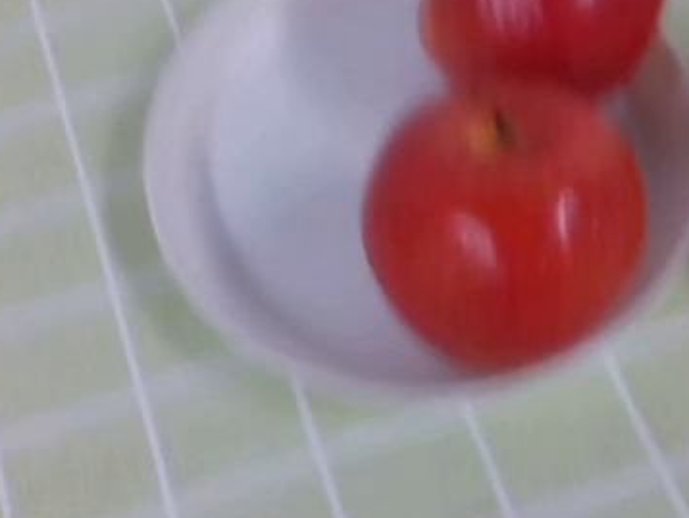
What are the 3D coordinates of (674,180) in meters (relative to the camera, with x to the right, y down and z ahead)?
(0.108, -0.026, 0.380)

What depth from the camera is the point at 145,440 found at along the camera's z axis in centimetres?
36.4

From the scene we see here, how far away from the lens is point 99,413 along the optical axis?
37.1cm

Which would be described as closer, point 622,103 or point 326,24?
point 622,103

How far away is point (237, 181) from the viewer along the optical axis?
408mm

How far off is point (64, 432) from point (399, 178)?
137mm

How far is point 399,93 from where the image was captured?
0.420m

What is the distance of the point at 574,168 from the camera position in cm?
31.2

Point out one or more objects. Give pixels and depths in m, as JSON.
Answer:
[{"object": "white plate", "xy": [260, 160], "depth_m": 0.411}]

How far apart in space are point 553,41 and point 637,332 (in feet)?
0.310

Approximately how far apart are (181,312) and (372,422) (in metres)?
0.076

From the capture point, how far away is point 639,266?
366 mm

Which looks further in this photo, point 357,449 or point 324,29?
point 324,29

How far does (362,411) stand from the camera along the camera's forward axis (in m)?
0.362

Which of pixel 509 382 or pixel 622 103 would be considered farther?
pixel 622 103

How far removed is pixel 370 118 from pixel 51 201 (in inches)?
4.58

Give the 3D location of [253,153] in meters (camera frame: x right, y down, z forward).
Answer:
(-0.032, -0.037, 0.413)

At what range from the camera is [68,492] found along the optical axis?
14.09 inches
